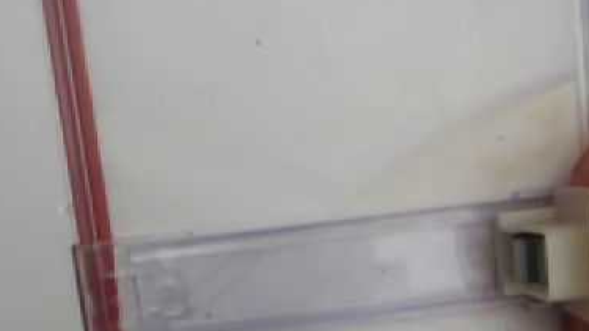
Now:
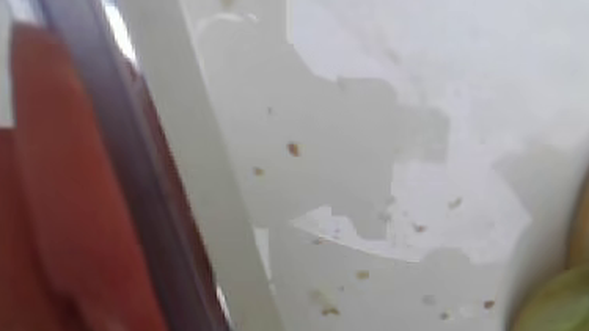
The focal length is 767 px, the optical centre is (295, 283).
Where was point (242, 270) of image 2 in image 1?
out of view
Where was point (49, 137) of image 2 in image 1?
out of view
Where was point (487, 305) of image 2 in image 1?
out of view
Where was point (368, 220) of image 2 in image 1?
out of view
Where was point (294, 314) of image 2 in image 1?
out of view
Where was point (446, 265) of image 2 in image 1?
out of view
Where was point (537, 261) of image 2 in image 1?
out of view
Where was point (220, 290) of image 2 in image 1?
out of view
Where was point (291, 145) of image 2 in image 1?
out of view
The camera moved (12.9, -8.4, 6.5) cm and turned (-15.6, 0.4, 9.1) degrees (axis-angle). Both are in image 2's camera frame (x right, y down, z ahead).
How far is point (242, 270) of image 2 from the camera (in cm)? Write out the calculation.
Same point in image 1: out of view, so can't triangulate
Depth by eye ~ 17.6 cm
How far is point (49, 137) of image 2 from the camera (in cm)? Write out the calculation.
Same point in image 1: out of view, so can't triangulate
Depth by eye ~ 10.8 cm
